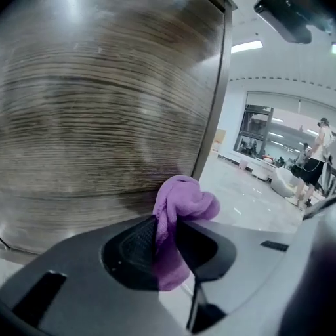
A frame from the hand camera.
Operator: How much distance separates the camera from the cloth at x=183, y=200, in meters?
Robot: It's 0.095 m away.
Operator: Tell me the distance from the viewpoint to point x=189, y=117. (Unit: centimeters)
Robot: Estimated at 10.0 cm.
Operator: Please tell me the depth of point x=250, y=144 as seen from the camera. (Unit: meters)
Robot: I'd estimate 2.690 m.
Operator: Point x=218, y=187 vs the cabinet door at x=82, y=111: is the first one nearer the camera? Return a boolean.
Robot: false
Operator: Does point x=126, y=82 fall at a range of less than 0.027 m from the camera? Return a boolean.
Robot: false
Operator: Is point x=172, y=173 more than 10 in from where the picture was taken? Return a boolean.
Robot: false
